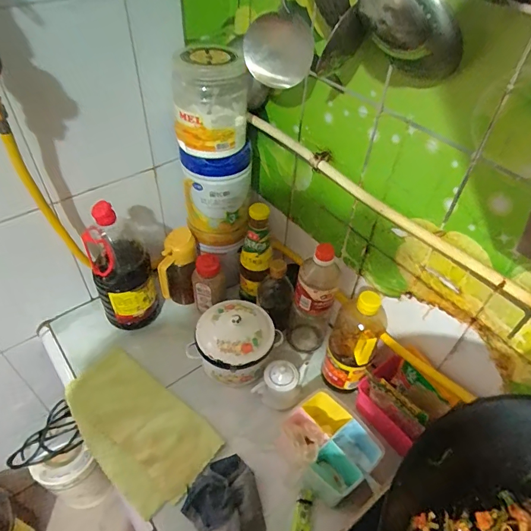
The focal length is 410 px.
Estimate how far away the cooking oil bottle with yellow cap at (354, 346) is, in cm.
73.0
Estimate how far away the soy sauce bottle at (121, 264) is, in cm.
80.3
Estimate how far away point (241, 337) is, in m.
0.734
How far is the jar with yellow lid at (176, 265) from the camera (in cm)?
87.9
